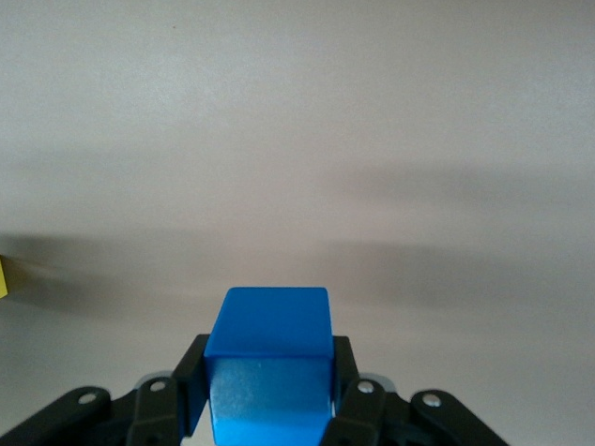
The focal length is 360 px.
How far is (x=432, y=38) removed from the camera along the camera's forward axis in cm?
29.9

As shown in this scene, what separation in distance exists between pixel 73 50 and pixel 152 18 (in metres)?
0.082

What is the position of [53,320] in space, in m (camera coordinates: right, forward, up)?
(-0.282, 0.418, -0.114)

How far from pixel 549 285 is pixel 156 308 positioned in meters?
0.404

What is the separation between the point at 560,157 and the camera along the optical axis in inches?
12.38

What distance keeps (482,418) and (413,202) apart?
26.0 centimetres

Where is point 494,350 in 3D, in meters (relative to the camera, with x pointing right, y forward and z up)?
(0.203, 0.371, -0.133)

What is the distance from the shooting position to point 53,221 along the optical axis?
0.382m

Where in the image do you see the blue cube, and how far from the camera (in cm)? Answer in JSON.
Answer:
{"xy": [269, 358], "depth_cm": 13.2}

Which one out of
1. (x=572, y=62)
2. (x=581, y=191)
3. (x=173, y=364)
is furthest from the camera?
(x=173, y=364)

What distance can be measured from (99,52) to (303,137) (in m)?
0.201

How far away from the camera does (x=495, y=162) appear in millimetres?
321

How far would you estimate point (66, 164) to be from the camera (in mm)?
363

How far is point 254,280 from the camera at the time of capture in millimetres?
377

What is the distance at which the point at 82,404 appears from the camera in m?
0.104

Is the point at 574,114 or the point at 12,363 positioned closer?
the point at 574,114

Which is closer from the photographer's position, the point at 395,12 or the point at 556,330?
the point at 395,12

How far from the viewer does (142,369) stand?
0.424 metres
